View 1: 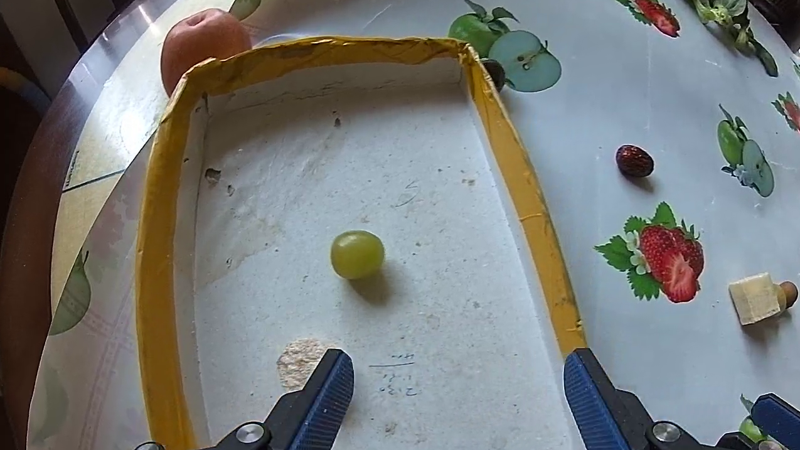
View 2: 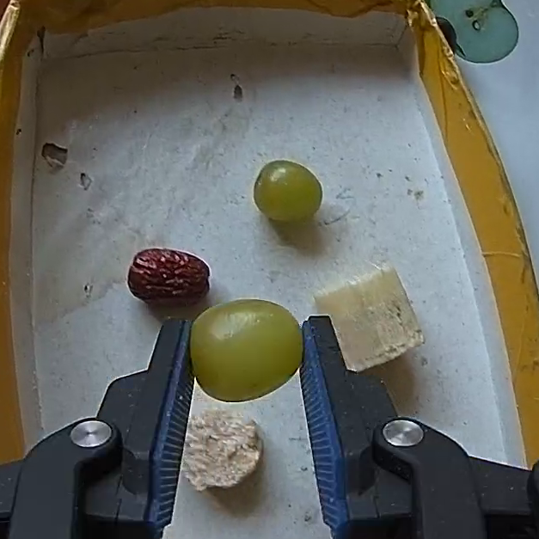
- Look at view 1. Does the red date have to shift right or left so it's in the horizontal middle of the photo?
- Left
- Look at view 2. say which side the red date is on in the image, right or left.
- Left
